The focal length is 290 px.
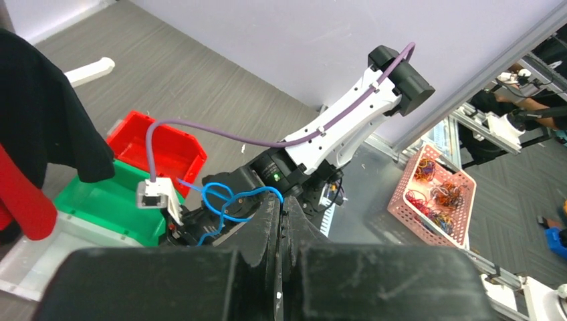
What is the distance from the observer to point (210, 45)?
918 mm

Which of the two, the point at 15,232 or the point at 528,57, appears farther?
the point at 528,57

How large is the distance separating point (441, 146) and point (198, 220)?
1.03 metres

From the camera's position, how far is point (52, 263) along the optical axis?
48.2cm

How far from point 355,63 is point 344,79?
0.216ft

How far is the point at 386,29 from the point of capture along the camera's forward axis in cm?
73.8

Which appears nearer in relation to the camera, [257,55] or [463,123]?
[257,55]

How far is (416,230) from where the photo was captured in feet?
2.67

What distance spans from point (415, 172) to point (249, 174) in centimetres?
71.7

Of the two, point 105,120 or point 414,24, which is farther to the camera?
point 414,24

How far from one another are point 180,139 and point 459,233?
767 millimetres

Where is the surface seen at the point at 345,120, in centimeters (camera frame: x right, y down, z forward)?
(8.9, -6.1, 41.5)

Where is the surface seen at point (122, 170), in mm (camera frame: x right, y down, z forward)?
(-302, 16, 541)

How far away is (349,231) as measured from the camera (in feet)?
2.46

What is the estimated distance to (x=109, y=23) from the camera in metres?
0.81

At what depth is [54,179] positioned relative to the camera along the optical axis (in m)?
0.55

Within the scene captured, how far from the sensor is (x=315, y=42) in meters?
0.82
